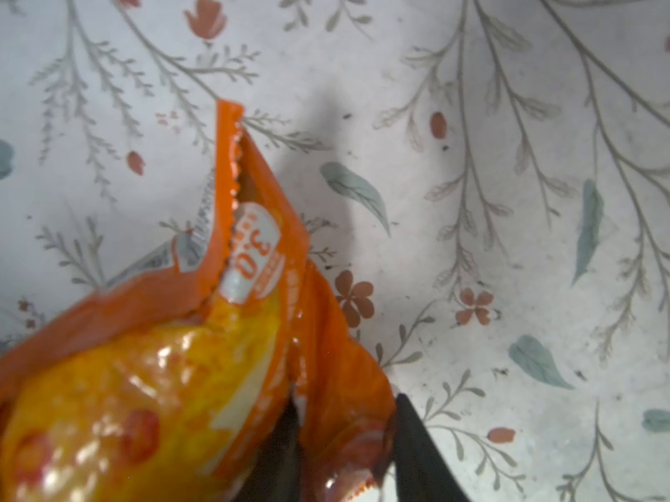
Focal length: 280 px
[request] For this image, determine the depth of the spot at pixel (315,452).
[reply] The spot at pixel (315,452) lies at roughly 80 mm from the camera.
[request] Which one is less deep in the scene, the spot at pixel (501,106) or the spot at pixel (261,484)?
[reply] Of the spot at pixel (501,106) and the spot at pixel (261,484), the camera is closer to the spot at pixel (261,484).
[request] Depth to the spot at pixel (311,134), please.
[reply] Measured from the camera, the spot at pixel (311,134) is 95 mm away.
